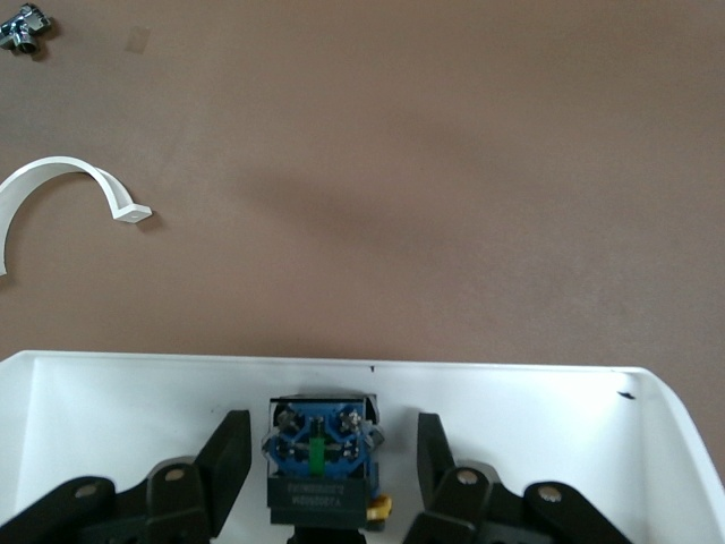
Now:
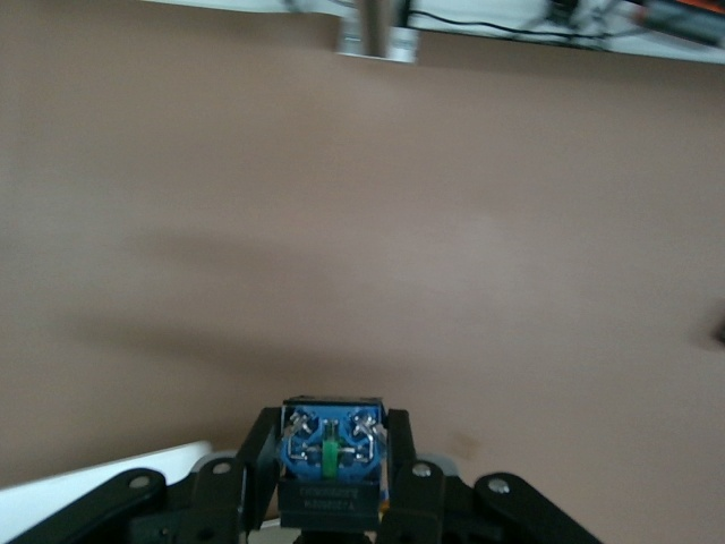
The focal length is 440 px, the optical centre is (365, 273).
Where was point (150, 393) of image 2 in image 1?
[352, 314]
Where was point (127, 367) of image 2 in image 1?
[331, 275]
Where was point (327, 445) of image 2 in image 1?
moved
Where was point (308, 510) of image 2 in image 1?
moved
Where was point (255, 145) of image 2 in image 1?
[557, 39]
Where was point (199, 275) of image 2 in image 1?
[449, 184]
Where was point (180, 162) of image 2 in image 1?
[454, 43]
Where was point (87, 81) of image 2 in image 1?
out of view
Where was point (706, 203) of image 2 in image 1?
out of view
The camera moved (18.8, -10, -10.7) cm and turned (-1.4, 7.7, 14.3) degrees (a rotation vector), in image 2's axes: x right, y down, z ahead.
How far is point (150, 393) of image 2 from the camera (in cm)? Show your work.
Same point in image 1: (352, 314)
Lens distortion: small
With the camera's turn undone = (352, 314) rotated by (1.4, -7.7, -14.3) degrees = (302, 313)
Shift in x = 302 - 150 = 152 px
Pixels from centre = 302 - 365 = -63 px
Depth = (focal length · move right - pixels from centre · move ahead) / shift = (440 · 18.8 - (-63) · (-10.7)) / 152 = (8272 - 674.1) / 152 = 7597.9 / 152 = 50.0 cm
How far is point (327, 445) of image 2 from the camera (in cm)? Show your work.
Same point in image 1: it moved, so can't triangulate
Depth by eye ≈ 14.3 cm
